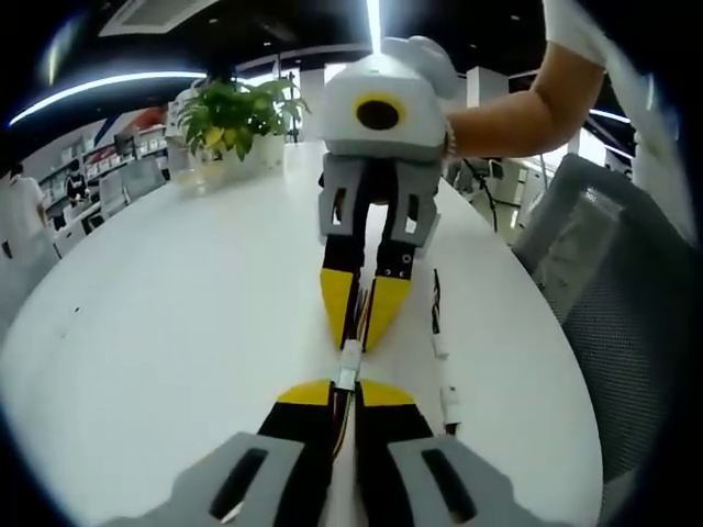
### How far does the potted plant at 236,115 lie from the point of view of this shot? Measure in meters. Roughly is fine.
Approx. 0.45 meters.

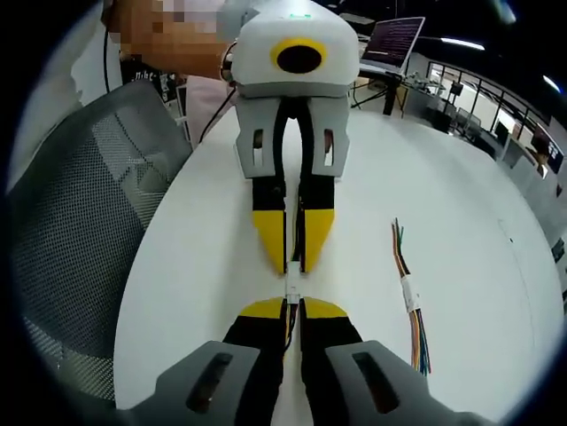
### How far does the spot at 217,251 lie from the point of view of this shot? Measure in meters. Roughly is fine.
Approx. 0.16 meters.

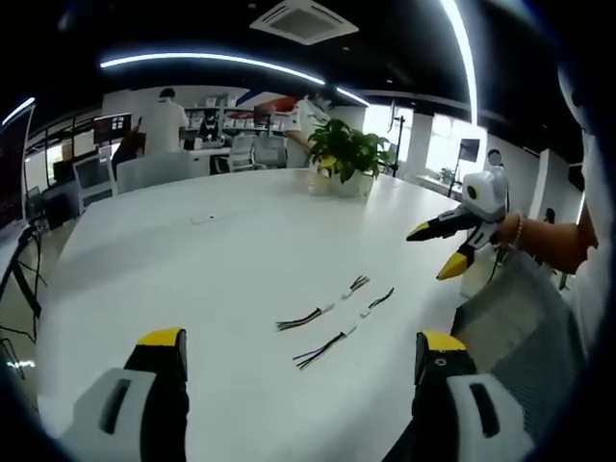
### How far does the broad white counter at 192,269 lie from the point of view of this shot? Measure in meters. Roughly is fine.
Approx. 0.32 meters.

